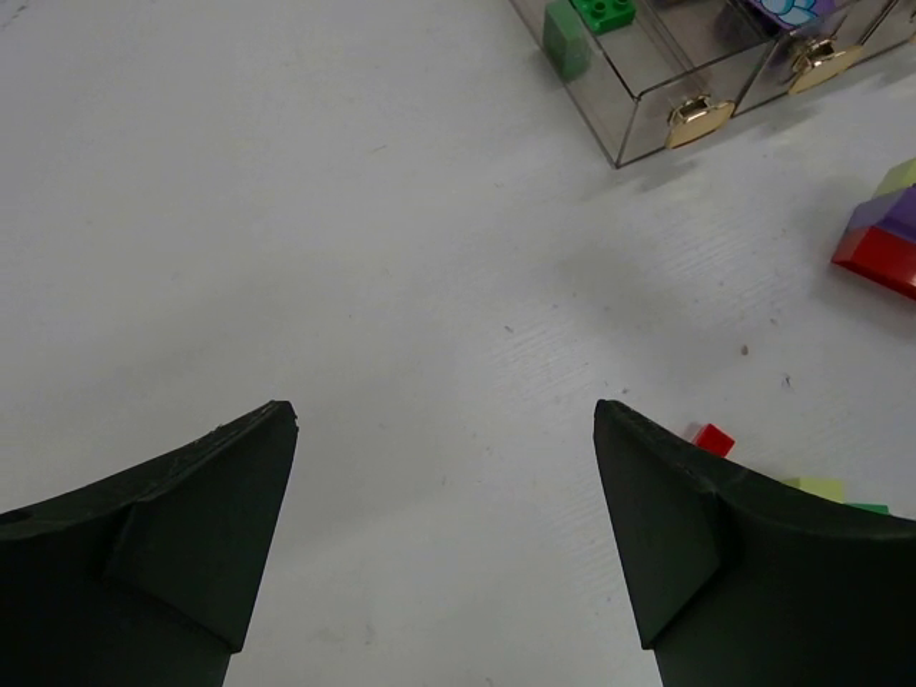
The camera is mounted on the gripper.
Prompt: What's the distance between the gripper's fingertips and the green lego seen at (567,49)? Answer in inches. Roughly is fine.
Response: Estimated at 11 in.

Prompt: In which direction and by how much should the end effector translate sideways to align with the purple lego seen at (892,211)? Answer in inches. Roughly is fine.
Response: Around 9 in right.

Prompt: Along the gripper's forward direction, how far do the fingertips have left to the purple lego seen at (892,211)? Answer in inches. Roughly is fine.
Response: Around 6 in forward.

